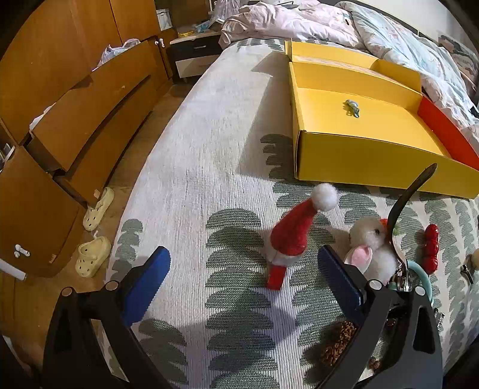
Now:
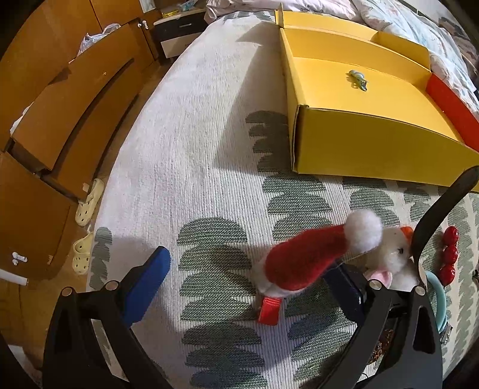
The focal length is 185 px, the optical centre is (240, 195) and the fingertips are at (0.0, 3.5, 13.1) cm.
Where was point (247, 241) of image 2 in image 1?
[261, 225]
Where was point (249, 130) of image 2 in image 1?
[263, 148]
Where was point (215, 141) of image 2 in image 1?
[238, 155]
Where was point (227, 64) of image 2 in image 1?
[244, 92]
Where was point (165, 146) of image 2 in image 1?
[195, 156]
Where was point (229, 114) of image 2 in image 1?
[248, 135]
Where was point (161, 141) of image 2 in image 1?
[191, 151]
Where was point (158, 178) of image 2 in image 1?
[190, 180]
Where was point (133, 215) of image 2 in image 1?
[165, 208]
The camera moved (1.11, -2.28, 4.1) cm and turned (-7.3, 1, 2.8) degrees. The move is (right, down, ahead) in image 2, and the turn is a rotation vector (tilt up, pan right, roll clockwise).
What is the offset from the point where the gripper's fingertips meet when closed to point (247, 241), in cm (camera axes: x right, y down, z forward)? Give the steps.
Match in image 1: (261, 225)
Lens distortion: small
Without the rotation = (261, 225) rotated by (7.3, -1, -2.8) degrees = (258, 200)
Parallax in y = 200 − 241 = -41 px
Pixels from centre = 200 − 195 = 5 px
Depth = (focal length × move down − pixels from centre × move ahead) / parallax = (185 × (-2.28) − 5 × 4.1) / (-41) = (-421.8 − 20.5) / (-41) = -442.3 / (-41) = 10.8 cm
Right of the camera = (x − centre x) × depth / focal length = (247 − 240) × 10.8 / 185 = 0.4 cm
Down from the camera = (y − centre y) × depth / focal length = (241 − 195) × 10.8 / 185 = 2.7 cm
From the fingertips = (right, down, depth) − fingertips = (0.4, 2.7, 10.8) − (0.0, 3.5, 13.1) = (0.4, -0.8, -2.3) cm
Between the fingers? maybe
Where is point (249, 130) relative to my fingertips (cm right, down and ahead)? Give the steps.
Match in image 1: (263, 148)
Lens distortion: small
Without the rotation = (263, 148) rotated by (7.3, -1, -2.8) degrees = (258, 121)
Parallax in x = 258 − 249 = 9 px, too small to triangulate
Estimated depth ≈ 14.7 cm
Right of the camera = (x − centre x) × depth / focal length = (249 − 240) × 14.7 / 185 = 0.7 cm
Down from the camera = (y − centre y) × depth / focal length = (130 − 195) × 14.7 / 185 = -5.2 cm
From the fingertips = (right, down, depth) − fingertips = (0.7, -5.2, 14.7) − (0.0, 3.5, 13.1) = (0.7, -8.7, 1.6) cm
Between the fingers? no
